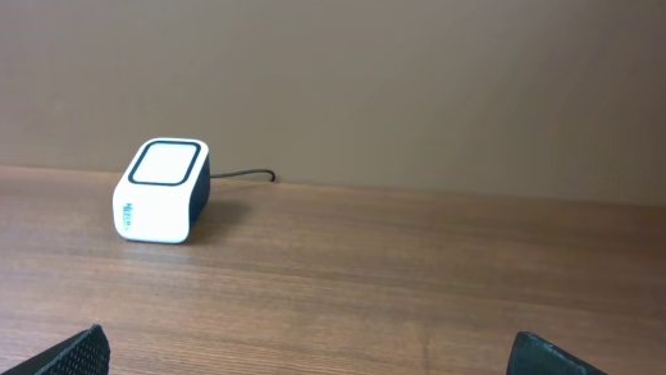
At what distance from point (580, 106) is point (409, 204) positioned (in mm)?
258

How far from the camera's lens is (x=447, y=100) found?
0.577 m

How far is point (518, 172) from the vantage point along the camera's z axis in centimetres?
61.5

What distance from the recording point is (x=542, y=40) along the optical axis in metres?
0.539

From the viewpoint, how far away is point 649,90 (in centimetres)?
55.7

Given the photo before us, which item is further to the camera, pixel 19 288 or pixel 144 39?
pixel 144 39

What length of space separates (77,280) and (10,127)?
394mm

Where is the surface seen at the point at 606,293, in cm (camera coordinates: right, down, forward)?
(27.3, 10.7, 42.7)

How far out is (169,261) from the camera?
434 millimetres

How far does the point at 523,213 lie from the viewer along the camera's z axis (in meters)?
0.580

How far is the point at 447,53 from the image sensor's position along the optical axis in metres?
0.551

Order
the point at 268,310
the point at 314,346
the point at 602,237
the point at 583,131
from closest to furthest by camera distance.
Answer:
the point at 314,346
the point at 268,310
the point at 602,237
the point at 583,131

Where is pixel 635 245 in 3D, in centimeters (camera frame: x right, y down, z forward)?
(36.5, 7.0, 51.9)

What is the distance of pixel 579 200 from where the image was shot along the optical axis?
0.628 metres

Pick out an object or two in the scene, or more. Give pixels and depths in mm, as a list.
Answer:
- scanner (163,190): 453 mm

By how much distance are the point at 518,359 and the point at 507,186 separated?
1.884ft

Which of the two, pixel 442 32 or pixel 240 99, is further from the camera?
pixel 240 99

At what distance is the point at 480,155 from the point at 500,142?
3.0cm
